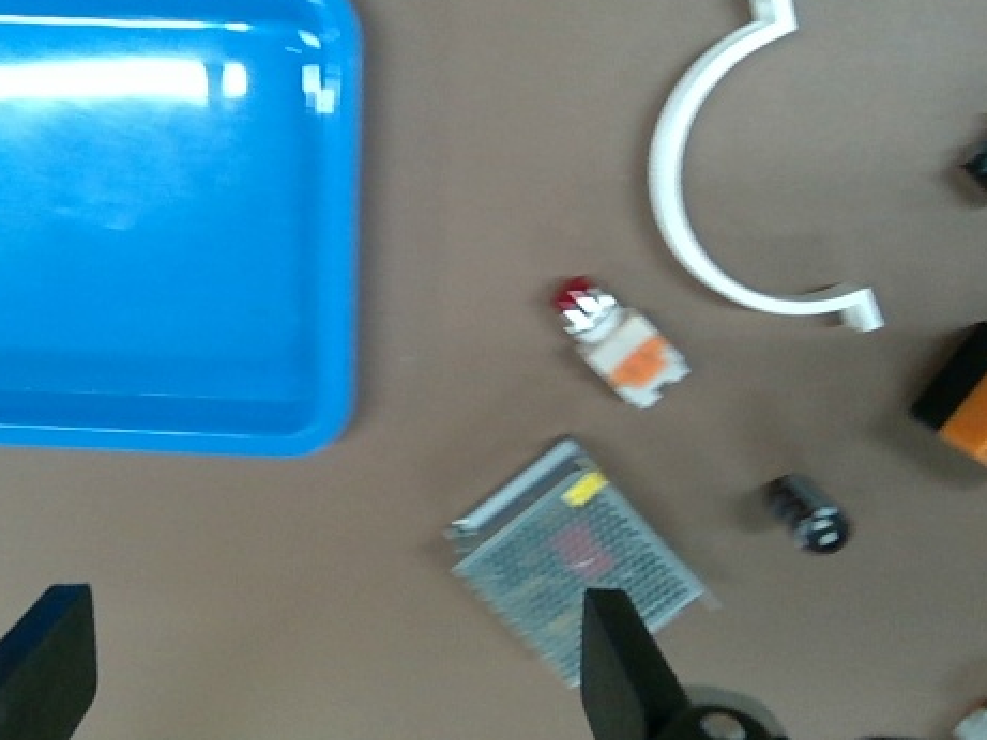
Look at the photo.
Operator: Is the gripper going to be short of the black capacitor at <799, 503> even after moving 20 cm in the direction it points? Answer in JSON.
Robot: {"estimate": true}
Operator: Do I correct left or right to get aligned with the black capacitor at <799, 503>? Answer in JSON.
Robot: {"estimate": "right"}
